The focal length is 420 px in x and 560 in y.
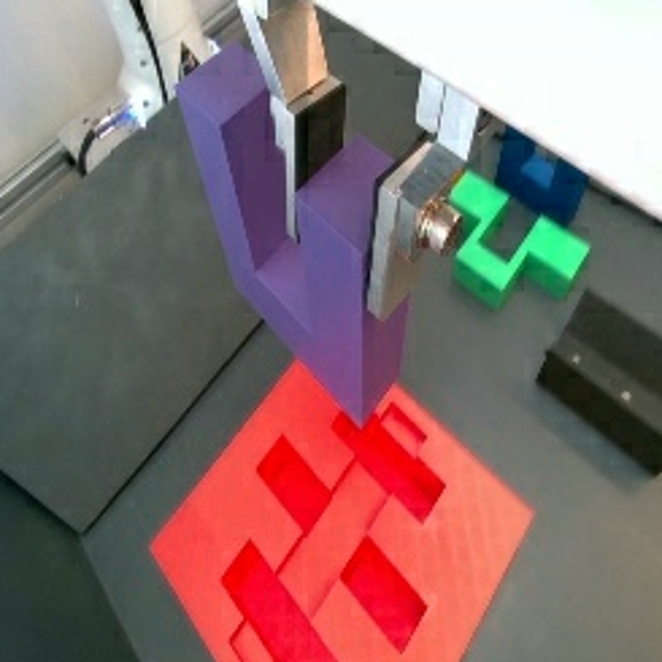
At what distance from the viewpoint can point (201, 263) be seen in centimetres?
47.2

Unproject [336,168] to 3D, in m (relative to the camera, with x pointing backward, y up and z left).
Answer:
(-0.147, 0.042, -0.002)

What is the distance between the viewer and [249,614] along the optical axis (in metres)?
0.37

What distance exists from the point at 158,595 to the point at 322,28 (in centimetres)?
51.9

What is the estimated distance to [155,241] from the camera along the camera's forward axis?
448mm

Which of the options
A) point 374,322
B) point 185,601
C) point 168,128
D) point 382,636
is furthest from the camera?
point 168,128

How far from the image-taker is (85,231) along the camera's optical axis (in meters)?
0.41

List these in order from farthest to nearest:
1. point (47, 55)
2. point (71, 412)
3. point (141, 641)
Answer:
1. point (47, 55)
2. point (71, 412)
3. point (141, 641)

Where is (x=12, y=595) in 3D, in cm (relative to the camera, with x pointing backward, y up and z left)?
(-32.1, -15.6, 25.0)

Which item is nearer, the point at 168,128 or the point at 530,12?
the point at 530,12

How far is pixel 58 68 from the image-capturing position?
716 mm

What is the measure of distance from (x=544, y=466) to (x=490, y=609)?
0.382 feet

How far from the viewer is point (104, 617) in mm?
376

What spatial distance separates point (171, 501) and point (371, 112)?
44.1 cm

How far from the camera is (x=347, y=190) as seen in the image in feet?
0.47

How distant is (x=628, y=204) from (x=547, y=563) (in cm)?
36.6

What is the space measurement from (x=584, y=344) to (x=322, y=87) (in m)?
0.42

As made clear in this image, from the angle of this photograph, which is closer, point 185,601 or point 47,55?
point 185,601

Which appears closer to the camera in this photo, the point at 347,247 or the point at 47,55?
the point at 347,247

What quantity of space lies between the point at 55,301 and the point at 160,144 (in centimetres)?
16.0

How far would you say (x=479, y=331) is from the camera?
1.574ft

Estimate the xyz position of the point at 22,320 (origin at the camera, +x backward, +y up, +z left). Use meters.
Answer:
(-0.392, 0.008, 0.293)

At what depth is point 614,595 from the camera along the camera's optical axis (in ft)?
1.17
